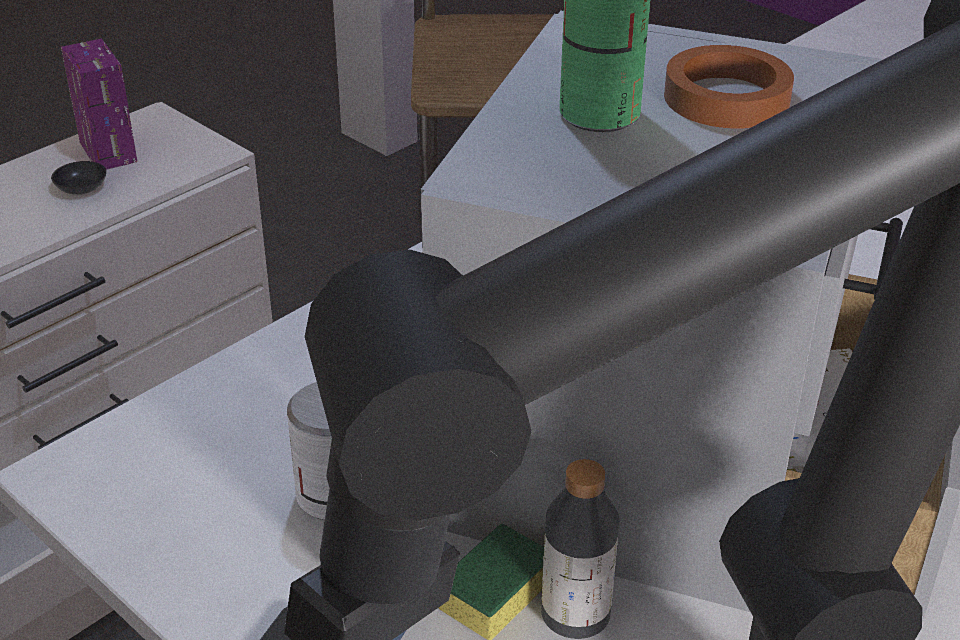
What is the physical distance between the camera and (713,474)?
104.6 cm

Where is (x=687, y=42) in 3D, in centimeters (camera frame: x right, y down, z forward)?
(18.7, -25.0, 120.1)

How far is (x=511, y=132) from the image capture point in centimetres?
106.6

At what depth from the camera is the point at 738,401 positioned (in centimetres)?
99.7

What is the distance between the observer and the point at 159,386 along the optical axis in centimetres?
135.3

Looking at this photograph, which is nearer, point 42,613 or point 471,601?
point 471,601

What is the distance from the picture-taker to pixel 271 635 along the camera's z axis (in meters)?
1.086

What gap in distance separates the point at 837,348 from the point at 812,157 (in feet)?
2.343

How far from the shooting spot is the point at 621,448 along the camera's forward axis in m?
1.064

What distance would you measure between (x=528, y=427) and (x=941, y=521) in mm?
507

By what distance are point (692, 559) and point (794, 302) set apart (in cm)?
27.8

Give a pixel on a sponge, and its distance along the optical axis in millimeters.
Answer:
(495,581), 1098 millimeters

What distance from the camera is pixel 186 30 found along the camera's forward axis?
3890mm

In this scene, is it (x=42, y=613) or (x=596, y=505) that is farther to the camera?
(x=42, y=613)

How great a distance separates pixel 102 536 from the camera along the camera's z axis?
118.5 cm

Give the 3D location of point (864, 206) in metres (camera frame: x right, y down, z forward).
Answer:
(0.187, -0.055, 0.651)

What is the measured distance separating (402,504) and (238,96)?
303.9 centimetres

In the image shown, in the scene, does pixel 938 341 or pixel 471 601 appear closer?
pixel 938 341
